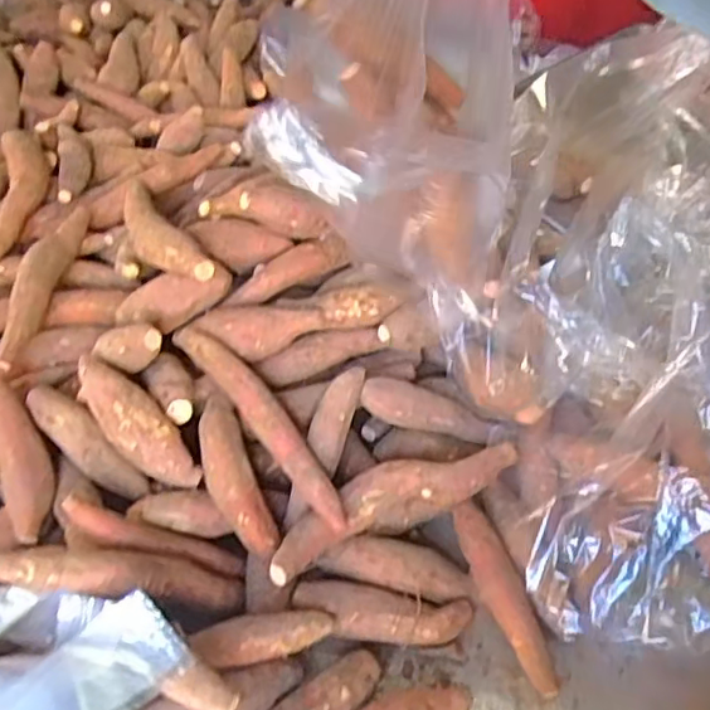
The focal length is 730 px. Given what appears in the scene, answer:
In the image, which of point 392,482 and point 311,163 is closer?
point 311,163

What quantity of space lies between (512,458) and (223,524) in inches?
8.63

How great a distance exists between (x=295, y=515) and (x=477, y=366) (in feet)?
0.602

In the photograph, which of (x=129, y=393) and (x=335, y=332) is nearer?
(x=129, y=393)

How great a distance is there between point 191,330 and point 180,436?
84 millimetres

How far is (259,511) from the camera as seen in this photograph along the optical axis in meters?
0.513

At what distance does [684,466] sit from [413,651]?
0.741 feet

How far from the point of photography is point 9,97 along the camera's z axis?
829 millimetres

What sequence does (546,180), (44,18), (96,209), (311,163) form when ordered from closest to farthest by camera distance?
1. (311,163)
2. (546,180)
3. (96,209)
4. (44,18)

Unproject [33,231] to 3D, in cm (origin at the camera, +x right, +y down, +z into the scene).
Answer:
(-30.7, -11.8, 69.5)

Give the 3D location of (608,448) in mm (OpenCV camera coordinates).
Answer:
(183, 68, 525)

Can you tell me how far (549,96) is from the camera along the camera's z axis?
0.599 meters

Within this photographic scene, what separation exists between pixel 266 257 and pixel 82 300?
15.7 centimetres

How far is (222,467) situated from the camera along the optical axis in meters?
0.508

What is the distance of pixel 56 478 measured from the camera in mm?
525

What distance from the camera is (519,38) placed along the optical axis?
1155mm

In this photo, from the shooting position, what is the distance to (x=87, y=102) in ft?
2.707

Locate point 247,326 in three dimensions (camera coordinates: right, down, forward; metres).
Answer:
(-0.083, -0.022, 0.565)

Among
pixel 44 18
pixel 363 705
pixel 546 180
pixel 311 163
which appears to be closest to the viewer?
pixel 311 163

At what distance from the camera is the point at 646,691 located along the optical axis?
0.473 m

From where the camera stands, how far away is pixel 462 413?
23.07 inches

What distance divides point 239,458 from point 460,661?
0.676ft
